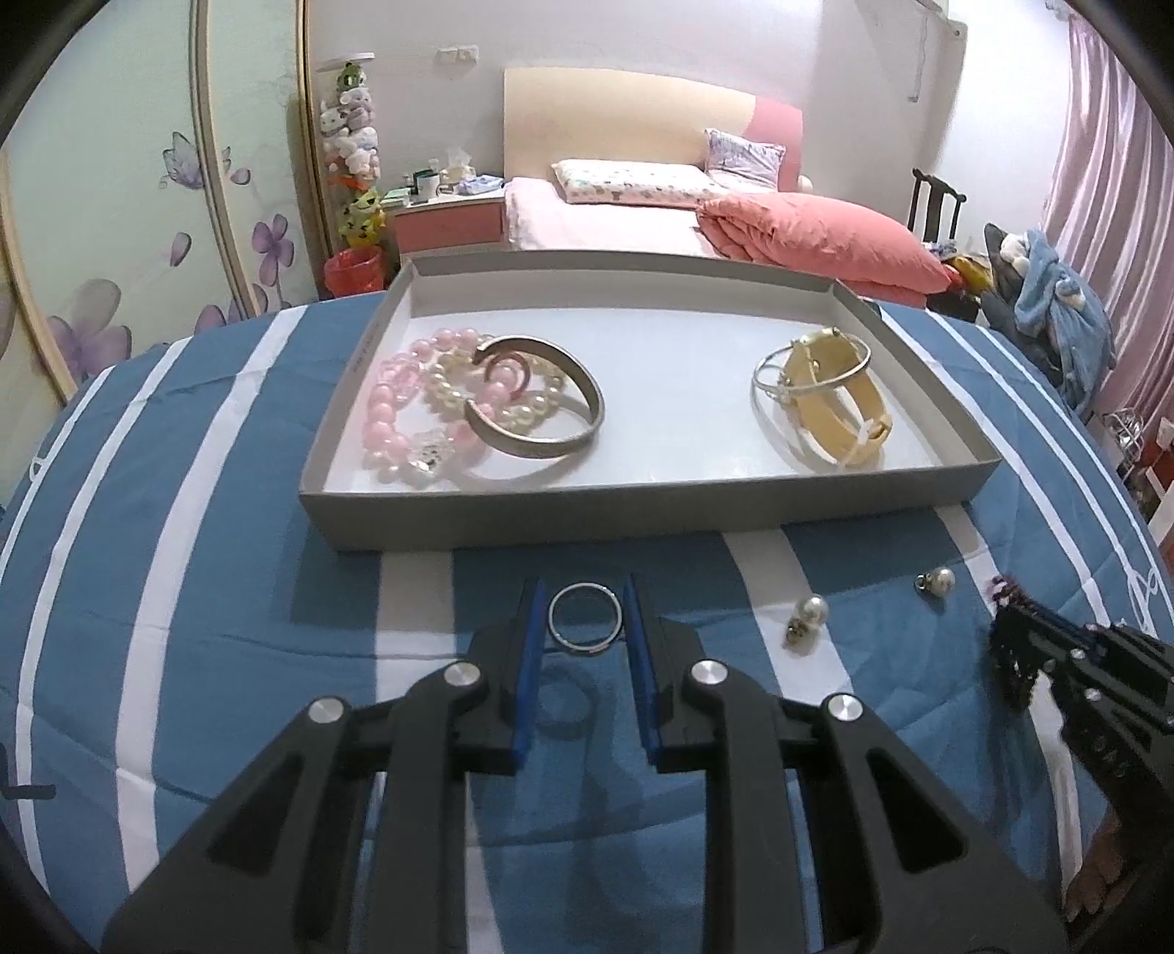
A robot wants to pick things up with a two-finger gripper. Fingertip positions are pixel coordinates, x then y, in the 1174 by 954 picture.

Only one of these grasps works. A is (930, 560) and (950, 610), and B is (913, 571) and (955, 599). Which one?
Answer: A

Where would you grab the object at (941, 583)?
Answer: [[926, 547], [947, 628]]

